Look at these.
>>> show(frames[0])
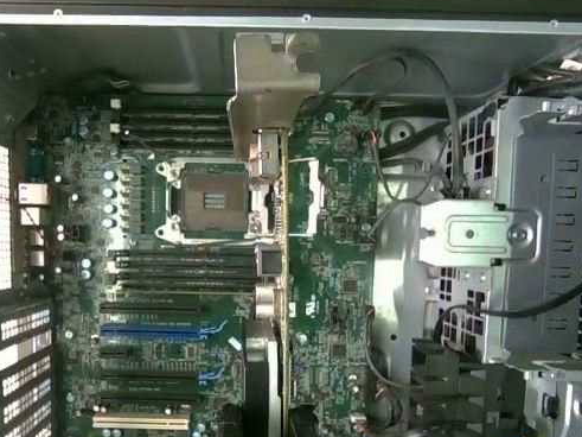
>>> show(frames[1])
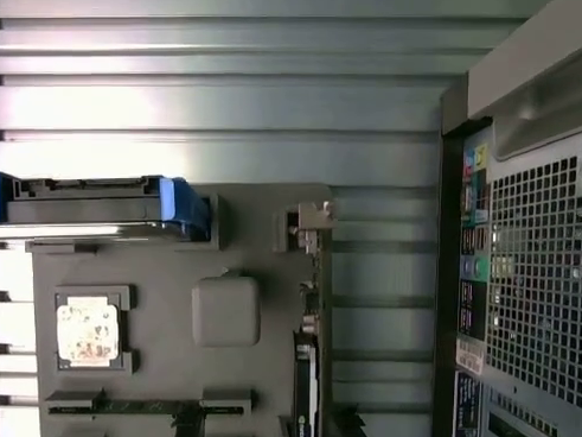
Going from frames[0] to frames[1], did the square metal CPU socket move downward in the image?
yes

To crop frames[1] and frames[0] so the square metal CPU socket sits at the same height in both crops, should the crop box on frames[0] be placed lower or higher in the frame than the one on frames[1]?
higher

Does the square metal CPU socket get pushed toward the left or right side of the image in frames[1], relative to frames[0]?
left

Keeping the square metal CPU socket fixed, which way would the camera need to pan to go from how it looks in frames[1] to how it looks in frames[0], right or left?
left

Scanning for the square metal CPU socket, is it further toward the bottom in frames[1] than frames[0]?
yes

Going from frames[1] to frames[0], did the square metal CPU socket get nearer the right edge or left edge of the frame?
right edge

